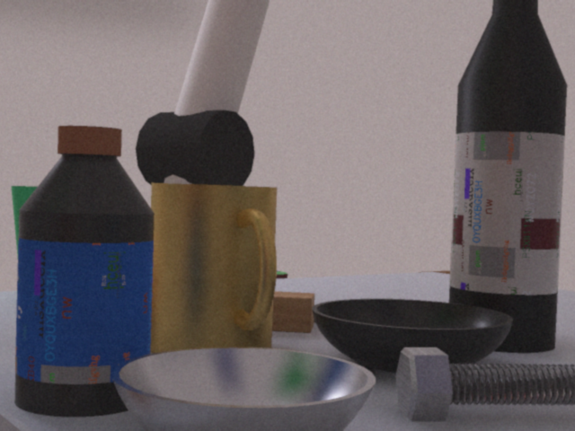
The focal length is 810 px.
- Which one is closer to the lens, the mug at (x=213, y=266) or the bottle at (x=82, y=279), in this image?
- the bottle
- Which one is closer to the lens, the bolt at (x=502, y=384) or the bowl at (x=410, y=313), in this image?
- the bolt
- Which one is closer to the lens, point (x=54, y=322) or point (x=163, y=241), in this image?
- point (x=54, y=322)
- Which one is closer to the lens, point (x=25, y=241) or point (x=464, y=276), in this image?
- point (x=25, y=241)
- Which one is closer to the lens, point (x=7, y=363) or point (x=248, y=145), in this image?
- point (x=7, y=363)
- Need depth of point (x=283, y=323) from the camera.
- 60.2 cm
